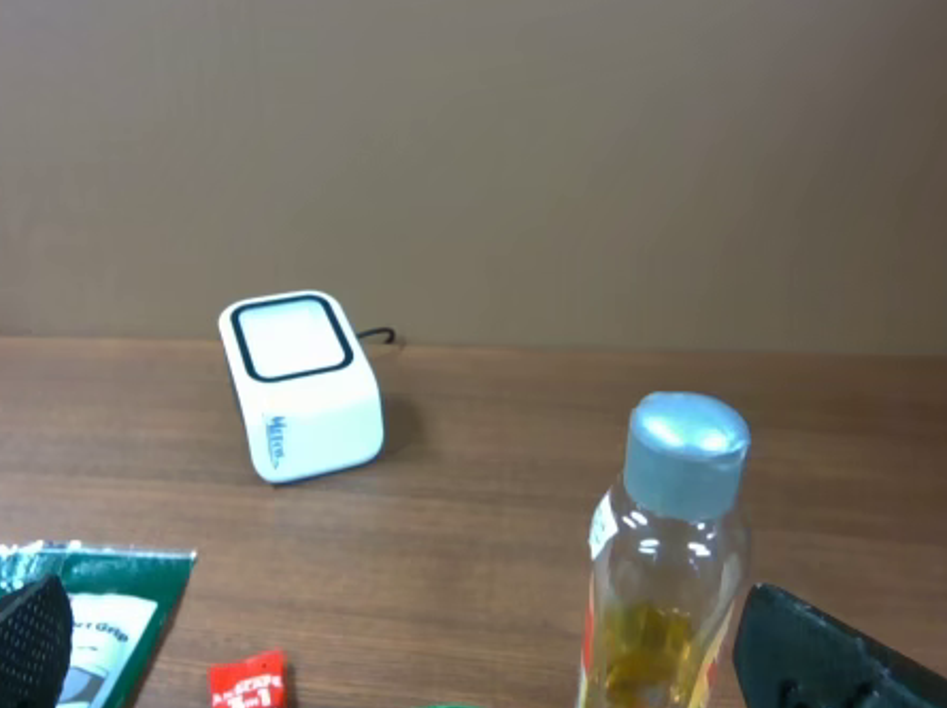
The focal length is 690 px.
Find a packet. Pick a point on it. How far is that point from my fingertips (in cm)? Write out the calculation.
Where the fingertips would meet: pixel (402, 617), depth ≈ 9.5 cm
Packet: pixel (247, 683), depth ≈ 29.5 cm
Ahead = object depth − fingertip depth = 29.5 − 9.5 = 20.0 cm
Right of the fingertips ≈ -6.7 cm
Down from the fingertips ≈ 10.3 cm
Distance = √(ahead² + right² + down²) = √(20.0² + (-6.7)² + 10.3²) = 23.5 cm
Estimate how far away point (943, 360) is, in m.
0.575
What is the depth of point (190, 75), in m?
0.567
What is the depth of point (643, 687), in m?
0.207
